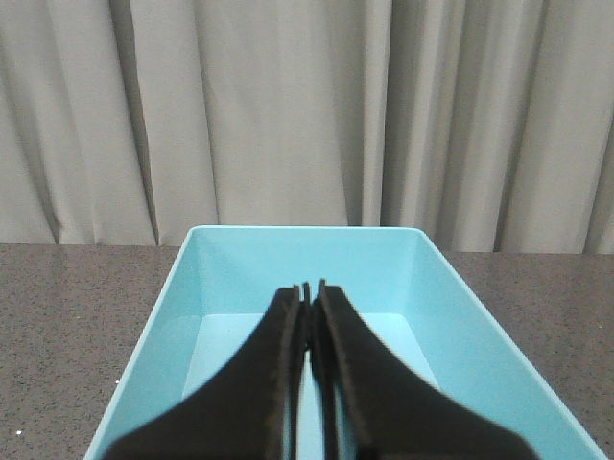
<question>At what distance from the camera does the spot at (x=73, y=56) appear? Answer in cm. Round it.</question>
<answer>57 cm</answer>
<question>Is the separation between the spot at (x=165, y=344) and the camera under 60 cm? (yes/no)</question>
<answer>Yes</answer>
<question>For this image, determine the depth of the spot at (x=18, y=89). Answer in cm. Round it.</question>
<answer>60 cm</answer>
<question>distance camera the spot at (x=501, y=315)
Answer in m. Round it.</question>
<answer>0.53 m</answer>
